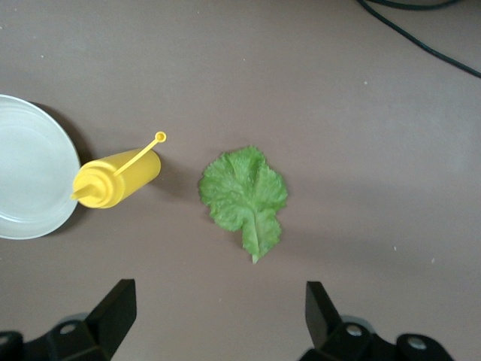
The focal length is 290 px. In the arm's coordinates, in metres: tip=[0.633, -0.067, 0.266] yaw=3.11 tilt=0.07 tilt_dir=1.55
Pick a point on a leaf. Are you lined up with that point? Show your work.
Leaf: pixel (243, 192)
Going straight down, the gripper lands at: (232, 191)
Error right in the picture ≈ 0.015 m
Error up in the picture ≈ -0.001 m
Picture right, in the arm's axes = (cos(yaw), sin(yaw)) = (cos(3.11), sin(3.11)) = (-1.000, 0.032)
Picture up, in the arm's axes = (-sin(yaw), cos(yaw)) = (-0.032, -1.000)
Move = error right × picture right + error up × picture up = 0.015 × (-1.000, 0.032) + (-0.001) × (-0.032, -1.000) = (-0.015, 0.001) m
New position = tip + move = (0.633, -0.067) + (-0.015, 0.001) = (0.618, -0.066) m
Distance to move = √((-0.015)² + 0.001²) = 0.015 m
Lined up (within 0.02 m)? 0.015 < 0.02, so yes
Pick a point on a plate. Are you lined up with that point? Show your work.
Plate: pixel (39, 158)
Going straight down, the gripper lands at: (232, 191)
Error right in the picture ≈ -0.272 m
Error up in the picture ≈ 0.050 m
Picture right, in the arm's axes = (cos(yaw), sin(yaw)) = (cos(3.11), sin(3.11)) = (-1.000, 0.032)
Picture up, in the arm's axes = (-sin(yaw), cos(yaw)) = (-0.032, -1.000)
Move = error right × picture right + error up × picture up = -0.272 × (-1.000, 0.032) + 0.050 × (-0.032, -1.000) = (0.270, -0.059) m
New position = tip + move = (0.633, -0.067) + (0.270, -0.059) = (0.903, -0.126) m
Distance to move = √(0.270² + (-0.059)²) = 0.276 m
Lined up (within 0.02 m)? 0.276 ≥ 0.02, so no
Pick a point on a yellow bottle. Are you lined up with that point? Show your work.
Yellow bottle: pixel (107, 180)
Going straight down, the gripper lands at: (232, 191)
Error right in the picture ≈ -0.110 m
Error up in the picture ≈ 0.043 m
Picture right, in the arm's axes = (cos(yaw), sin(yaw)) = (cos(3.11), sin(3.11)) = (-1.000, 0.032)
Picture up, in the arm's axes = (-sin(yaw), cos(yaw)) = (-0.032, -1.000)
Move = error right × picture right + error up × picture up = -0.110 × (-1.000, 0.032) + 0.043 × (-0.032, -1.000) = (0.109, -0.047) m
New position = tip + move = (0.633, -0.067) + (0.109, -0.047) = (0.742, -0.114) m
Distance to move = √(0.109² + (-0.047)²) = 0.119 m
Lined up (within 0.02 m)? 0.119 ≥ 0.02, so no
